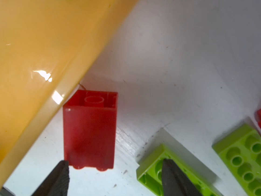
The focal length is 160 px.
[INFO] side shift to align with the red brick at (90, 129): 1.5 cm left
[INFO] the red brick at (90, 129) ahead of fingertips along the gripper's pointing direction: 1.1 cm
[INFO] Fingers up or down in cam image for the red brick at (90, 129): up
